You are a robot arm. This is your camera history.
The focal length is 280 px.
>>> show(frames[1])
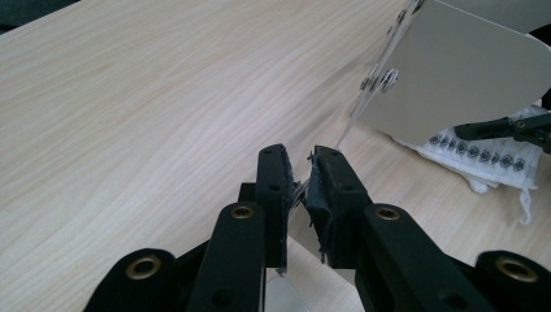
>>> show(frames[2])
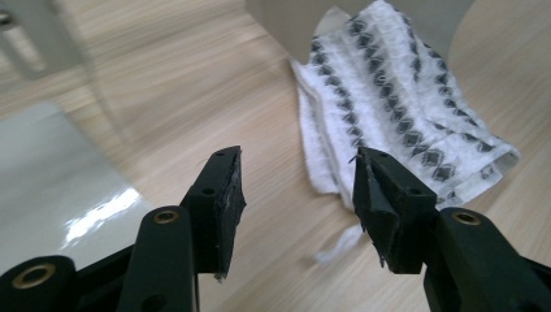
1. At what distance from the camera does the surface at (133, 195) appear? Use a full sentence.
The z-distance from the camera to the surface at (133, 195) is 16.0 cm.
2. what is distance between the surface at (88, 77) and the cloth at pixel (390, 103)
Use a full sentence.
The distance from the surface at (88, 77) to the cloth at pixel (390, 103) is 21.2 cm.
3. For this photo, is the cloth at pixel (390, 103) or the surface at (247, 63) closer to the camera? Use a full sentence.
In the comparison between the cloth at pixel (390, 103) and the surface at (247, 63), the closer to the camera is the cloth at pixel (390, 103).
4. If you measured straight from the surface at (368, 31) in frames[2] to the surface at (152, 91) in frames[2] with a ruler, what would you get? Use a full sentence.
Measured in 3D, the distance from the surface at (368, 31) in frames[2] to the surface at (152, 91) in frames[2] is 16.0 cm.
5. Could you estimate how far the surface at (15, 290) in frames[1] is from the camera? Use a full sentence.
The surface at (15, 290) in frames[1] lies at roughly 21.9 cm from the camera.
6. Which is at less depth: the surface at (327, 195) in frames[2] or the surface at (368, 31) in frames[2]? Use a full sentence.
Of the surface at (327, 195) in frames[2] and the surface at (368, 31) in frames[2], the shallower in depth is the surface at (327, 195) in frames[2].
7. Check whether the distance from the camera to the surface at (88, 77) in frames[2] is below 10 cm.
no
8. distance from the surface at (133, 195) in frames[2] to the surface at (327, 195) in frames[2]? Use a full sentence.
The distance separating the surface at (133, 195) in frames[2] and the surface at (327, 195) in frames[2] is roughly 11.4 cm.
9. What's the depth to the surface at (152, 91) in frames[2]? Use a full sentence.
Measured from the camera, the surface at (152, 91) in frames[2] is 20.0 cm away.
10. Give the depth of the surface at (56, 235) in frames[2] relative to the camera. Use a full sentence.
Relative to the camera, the surface at (56, 235) in frames[2] sits at a depth of 14.4 cm.
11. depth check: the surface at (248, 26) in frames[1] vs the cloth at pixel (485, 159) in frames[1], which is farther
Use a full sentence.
Measured from the camera, the farther of the surface at (248, 26) in frames[1] and the cloth at pixel (485, 159) in frames[1] is the surface at (248, 26) in frames[1].
